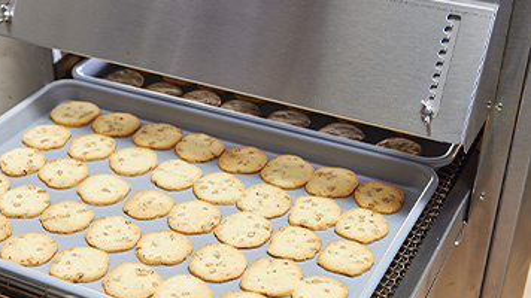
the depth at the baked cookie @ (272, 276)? 128.1 cm.
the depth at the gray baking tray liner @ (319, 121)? 155.5 cm.
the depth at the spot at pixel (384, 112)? 128.7 cm.
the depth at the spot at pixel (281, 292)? 126.0 cm.
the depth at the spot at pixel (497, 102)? 133.9 cm.
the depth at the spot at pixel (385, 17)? 127.7 cm.
